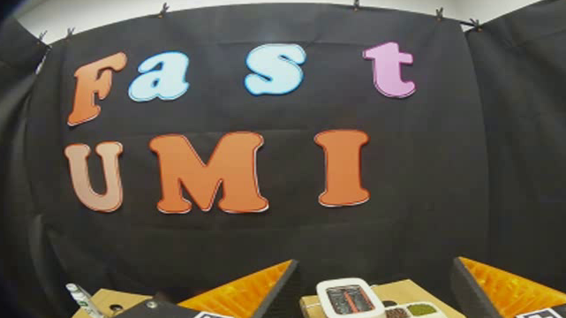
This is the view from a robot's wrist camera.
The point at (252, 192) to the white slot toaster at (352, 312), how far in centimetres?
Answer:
42.8 centimetres
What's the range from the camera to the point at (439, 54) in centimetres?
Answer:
Estimated at 81.1 centimetres.
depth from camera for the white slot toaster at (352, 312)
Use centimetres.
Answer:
The depth is 46.4 centimetres.
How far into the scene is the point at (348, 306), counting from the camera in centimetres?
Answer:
It's roughly 49.2 centimetres from the lens.
